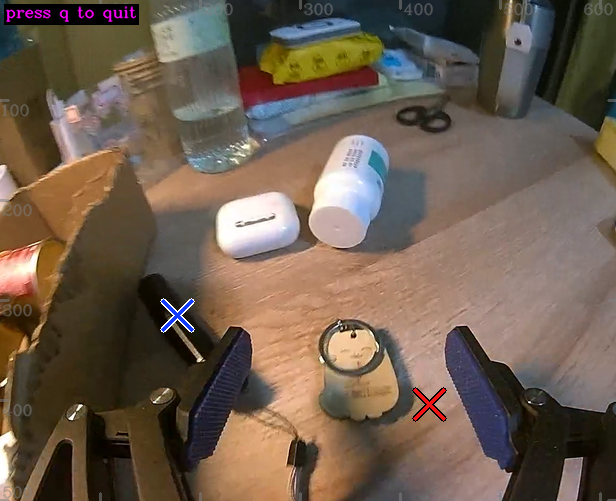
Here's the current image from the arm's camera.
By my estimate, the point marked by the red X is 0.13 metres from the camera.
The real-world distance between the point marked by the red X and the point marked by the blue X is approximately 0.13 metres.
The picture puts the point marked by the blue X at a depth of 0.16 metres.
